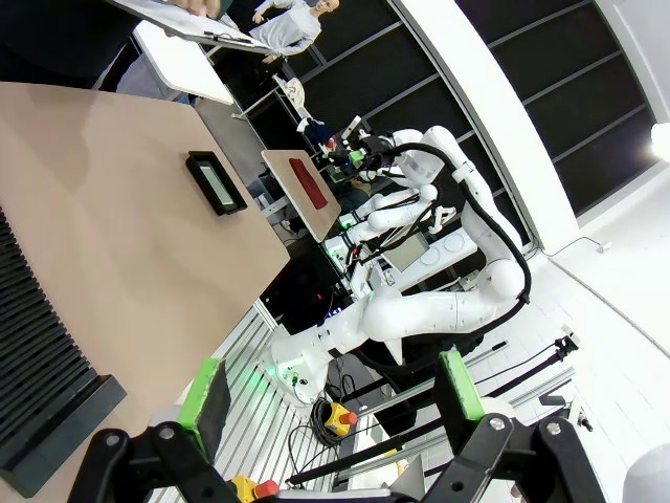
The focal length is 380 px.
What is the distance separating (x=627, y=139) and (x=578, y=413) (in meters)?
4.975

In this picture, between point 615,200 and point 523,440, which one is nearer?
point 523,440

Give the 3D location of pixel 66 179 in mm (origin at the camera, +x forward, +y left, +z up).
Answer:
(482, 420, 121)

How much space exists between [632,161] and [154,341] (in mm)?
5935

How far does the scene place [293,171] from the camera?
2321 millimetres

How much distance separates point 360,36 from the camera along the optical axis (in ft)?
13.869

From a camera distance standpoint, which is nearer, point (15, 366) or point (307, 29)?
point (15, 366)

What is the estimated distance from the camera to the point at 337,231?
2580mm

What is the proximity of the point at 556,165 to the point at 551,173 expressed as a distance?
224 millimetres

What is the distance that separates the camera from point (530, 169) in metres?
4.264

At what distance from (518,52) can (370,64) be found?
1927 millimetres

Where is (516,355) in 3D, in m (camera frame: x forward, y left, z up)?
(3.278, -1.747, -0.945)

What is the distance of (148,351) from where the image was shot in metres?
0.487

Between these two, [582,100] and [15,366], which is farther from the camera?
[582,100]

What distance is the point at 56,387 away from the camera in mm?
302

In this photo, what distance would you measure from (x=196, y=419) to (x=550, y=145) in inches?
206.39

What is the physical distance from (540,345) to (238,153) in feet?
12.272

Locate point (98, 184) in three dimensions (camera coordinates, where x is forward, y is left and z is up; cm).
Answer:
(55.2, 40.0, 12.3)

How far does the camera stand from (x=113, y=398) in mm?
345

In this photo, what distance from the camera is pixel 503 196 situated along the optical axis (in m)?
4.667

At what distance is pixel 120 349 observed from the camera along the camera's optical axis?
0.443m

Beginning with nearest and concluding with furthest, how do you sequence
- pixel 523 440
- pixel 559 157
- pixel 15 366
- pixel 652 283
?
pixel 523 440, pixel 15 366, pixel 652 283, pixel 559 157

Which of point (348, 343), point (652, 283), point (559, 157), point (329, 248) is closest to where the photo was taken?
point (348, 343)
